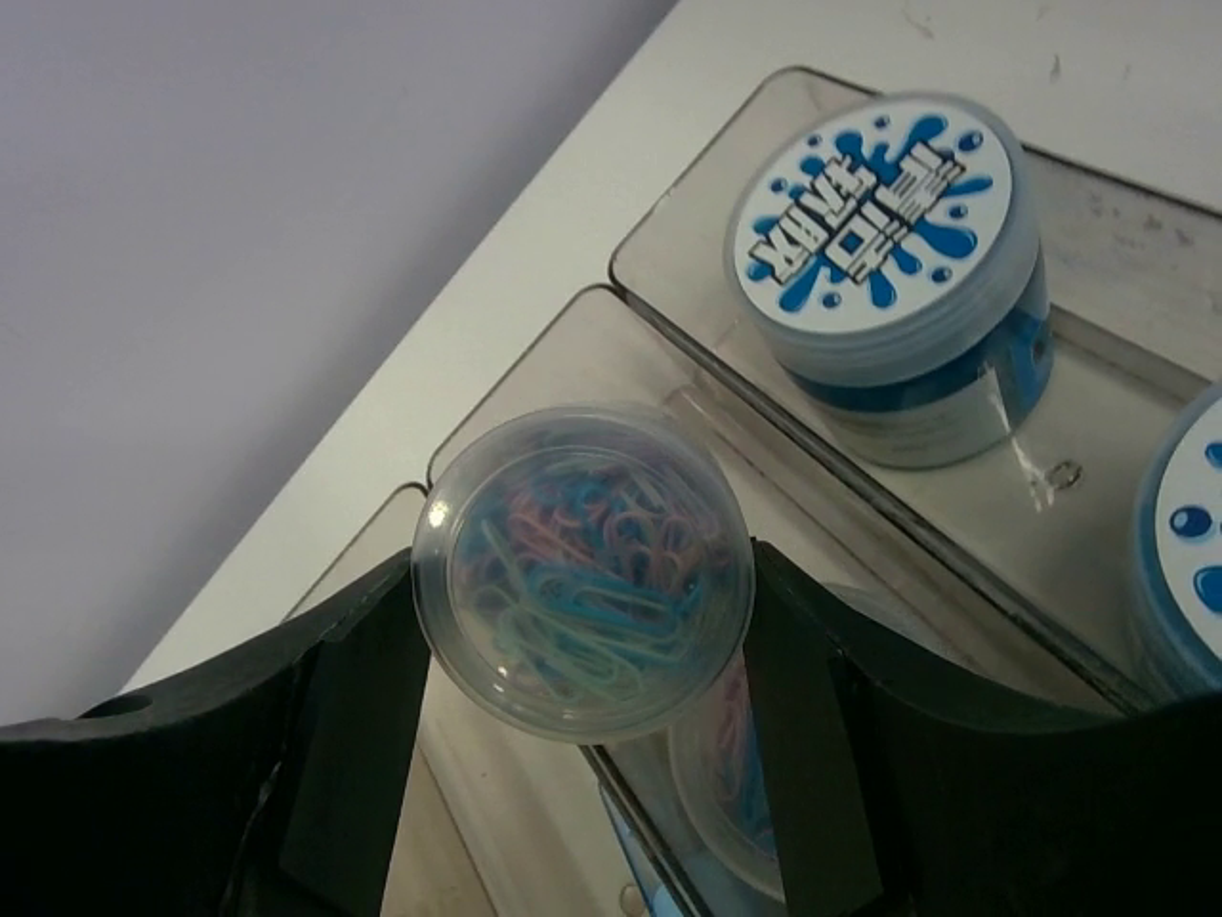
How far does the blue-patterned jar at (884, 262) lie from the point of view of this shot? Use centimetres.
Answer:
15.2 cm.
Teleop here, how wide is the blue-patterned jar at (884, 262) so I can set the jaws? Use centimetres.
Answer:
5.8 cm.
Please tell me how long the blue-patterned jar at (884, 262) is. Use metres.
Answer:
0.088 m.
